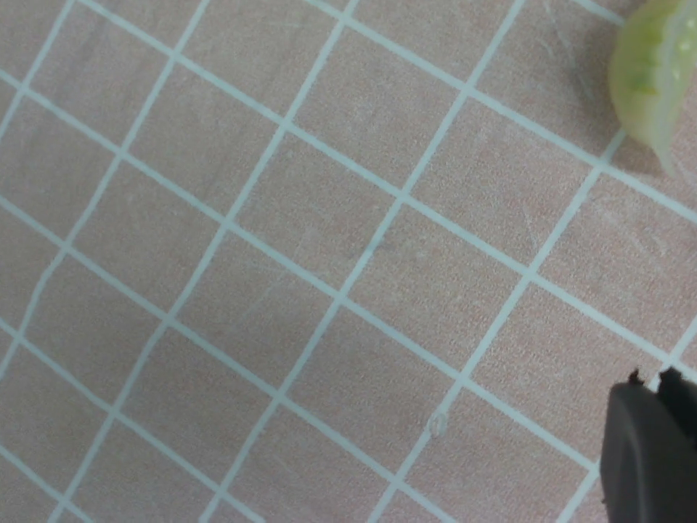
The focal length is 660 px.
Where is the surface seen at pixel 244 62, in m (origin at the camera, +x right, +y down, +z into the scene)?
(-0.036, -0.069, 0.234)

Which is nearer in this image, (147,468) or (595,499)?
(595,499)

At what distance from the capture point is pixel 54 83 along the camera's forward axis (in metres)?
0.254

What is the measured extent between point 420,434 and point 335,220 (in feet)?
0.249

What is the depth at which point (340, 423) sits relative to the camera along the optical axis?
219 millimetres

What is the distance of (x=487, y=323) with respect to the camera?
20.7 cm

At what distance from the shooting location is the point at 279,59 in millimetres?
231

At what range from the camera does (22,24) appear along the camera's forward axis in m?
0.258

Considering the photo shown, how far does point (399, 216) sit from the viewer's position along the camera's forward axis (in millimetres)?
217

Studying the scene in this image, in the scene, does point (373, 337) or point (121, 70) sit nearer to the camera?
point (373, 337)

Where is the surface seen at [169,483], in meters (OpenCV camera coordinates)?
(-0.062, 0.078, 0.235)

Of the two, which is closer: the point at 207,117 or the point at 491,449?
the point at 491,449

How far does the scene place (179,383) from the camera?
0.235m

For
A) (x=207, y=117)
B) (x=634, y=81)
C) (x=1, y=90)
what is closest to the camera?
(x=634, y=81)

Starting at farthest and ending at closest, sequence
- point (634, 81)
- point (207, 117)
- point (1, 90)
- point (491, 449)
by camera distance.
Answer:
point (1, 90)
point (207, 117)
point (491, 449)
point (634, 81)

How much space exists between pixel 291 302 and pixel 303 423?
41mm

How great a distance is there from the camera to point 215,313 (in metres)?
0.233

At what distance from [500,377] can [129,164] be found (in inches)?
5.93

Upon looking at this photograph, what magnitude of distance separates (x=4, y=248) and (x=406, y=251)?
0.153 m

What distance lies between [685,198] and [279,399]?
0.474 feet

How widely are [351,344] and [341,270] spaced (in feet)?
0.082

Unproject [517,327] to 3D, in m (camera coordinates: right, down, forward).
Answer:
(0.053, 0.021, 0.205)

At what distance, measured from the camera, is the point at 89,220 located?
9.75 inches
